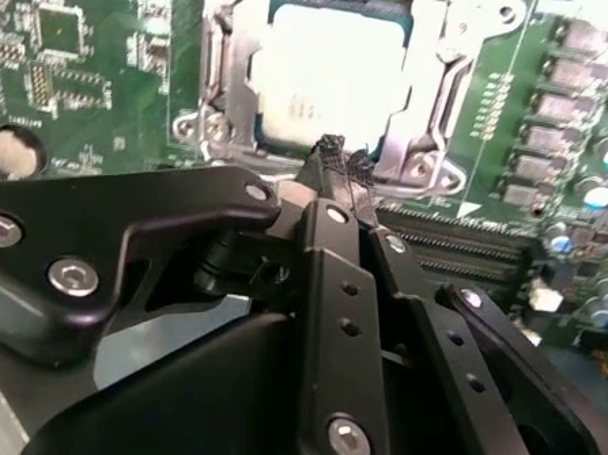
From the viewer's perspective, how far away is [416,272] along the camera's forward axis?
0.119 metres

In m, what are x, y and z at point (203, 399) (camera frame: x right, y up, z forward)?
(-0.013, -0.022, 0.068)

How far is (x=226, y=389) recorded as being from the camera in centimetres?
7.2

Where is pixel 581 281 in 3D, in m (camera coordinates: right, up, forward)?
(0.102, -0.020, 0.201)

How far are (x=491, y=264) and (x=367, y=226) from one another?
0.089m

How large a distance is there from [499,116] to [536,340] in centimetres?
8.3

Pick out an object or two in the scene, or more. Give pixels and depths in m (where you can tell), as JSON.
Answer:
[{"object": "cpu cover", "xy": [242, 41], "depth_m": 0.164}, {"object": "thin wire lever", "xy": [446, 94]}]

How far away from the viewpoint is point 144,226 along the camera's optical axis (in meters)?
0.087

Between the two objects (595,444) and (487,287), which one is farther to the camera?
(487,287)

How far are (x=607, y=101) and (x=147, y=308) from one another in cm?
14.8

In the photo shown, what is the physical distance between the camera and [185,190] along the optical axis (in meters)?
0.101

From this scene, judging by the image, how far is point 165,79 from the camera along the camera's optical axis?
0.181 m

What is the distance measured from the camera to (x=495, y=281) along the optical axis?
0.202 meters

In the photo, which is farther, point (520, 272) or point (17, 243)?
point (520, 272)

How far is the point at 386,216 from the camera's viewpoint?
19.7 centimetres

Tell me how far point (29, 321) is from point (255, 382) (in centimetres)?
3.0

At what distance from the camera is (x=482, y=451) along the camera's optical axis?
7.1 centimetres

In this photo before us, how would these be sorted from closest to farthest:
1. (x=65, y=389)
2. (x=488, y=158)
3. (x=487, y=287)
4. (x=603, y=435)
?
1. (x=65, y=389)
2. (x=603, y=435)
3. (x=488, y=158)
4. (x=487, y=287)
